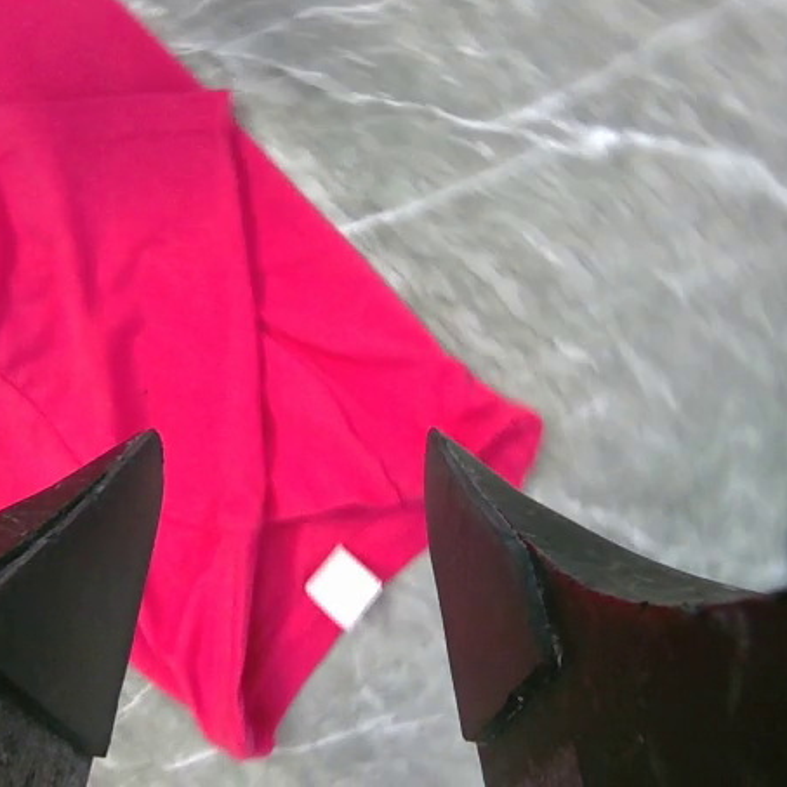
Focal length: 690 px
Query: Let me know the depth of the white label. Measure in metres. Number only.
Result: 0.308
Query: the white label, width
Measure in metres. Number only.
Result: 0.028
